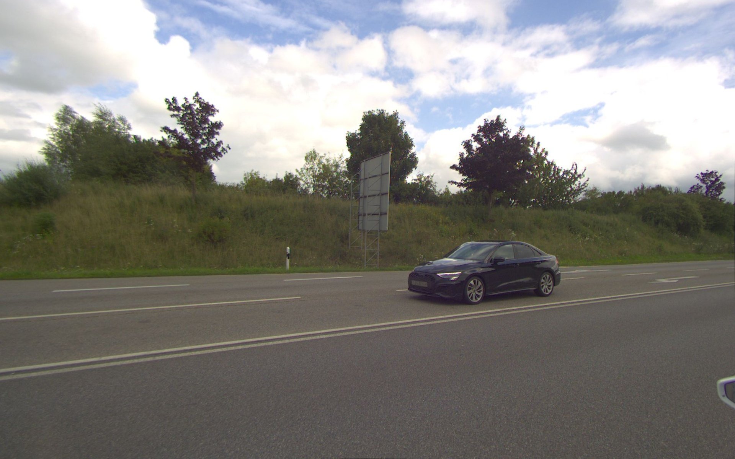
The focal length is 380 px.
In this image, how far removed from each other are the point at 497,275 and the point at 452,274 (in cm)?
110

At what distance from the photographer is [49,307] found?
7.21m

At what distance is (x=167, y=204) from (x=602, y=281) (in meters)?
21.0

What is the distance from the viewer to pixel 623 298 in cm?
905

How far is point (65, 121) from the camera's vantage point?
1421 inches

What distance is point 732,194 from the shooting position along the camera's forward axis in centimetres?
6175

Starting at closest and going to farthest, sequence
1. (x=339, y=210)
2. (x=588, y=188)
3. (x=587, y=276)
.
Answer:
(x=587, y=276)
(x=339, y=210)
(x=588, y=188)

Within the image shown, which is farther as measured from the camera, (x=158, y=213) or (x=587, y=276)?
(x=158, y=213)

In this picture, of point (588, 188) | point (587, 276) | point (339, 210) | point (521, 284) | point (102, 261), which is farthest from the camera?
point (588, 188)

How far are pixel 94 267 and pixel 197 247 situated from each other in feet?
13.8

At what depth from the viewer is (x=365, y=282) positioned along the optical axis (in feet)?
38.0

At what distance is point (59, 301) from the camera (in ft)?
25.7

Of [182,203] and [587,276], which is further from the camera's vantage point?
[182,203]

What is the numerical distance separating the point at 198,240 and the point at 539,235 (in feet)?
78.5

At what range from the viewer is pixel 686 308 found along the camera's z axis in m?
7.94

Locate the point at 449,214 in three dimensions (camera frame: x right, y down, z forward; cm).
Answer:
(586, -128, 2792)

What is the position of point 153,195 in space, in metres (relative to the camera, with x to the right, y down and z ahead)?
(-12.76, -2.08, 22.15)

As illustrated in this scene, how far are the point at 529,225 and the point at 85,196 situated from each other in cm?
2966

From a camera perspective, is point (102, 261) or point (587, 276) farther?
point (102, 261)

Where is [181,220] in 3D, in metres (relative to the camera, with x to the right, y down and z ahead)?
(-9.82, -0.57, 19.59)

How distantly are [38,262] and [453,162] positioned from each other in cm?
2468

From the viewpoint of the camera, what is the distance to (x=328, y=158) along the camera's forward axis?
32718mm

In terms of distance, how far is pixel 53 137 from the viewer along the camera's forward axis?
119 ft
